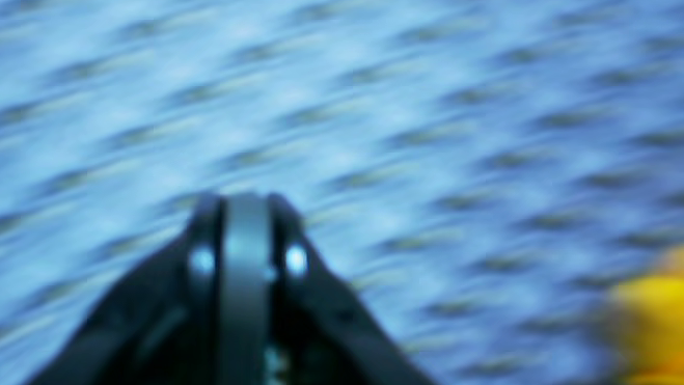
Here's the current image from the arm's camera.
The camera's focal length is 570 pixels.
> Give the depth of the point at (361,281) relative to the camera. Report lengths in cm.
19.7 centimetres
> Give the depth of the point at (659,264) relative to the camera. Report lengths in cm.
23.1 centimetres
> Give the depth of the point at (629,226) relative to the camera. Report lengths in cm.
23.1 centimetres
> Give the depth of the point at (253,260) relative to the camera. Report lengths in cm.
9.5 centimetres
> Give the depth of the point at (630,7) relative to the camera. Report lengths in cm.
25.0 centimetres
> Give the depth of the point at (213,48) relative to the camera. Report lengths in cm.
19.7 centimetres
